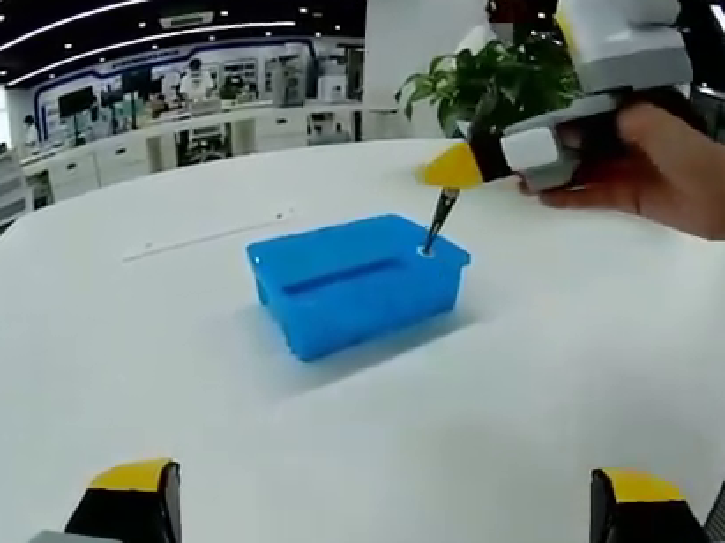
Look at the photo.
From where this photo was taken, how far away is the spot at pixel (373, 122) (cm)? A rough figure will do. ~318cm
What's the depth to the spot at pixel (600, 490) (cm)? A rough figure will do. ~7cm
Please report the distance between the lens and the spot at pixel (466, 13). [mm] ~2362mm
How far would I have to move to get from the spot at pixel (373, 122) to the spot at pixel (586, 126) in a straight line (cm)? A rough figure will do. ~328cm
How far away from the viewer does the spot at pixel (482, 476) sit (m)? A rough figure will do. ~0.18m
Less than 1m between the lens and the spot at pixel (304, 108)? no
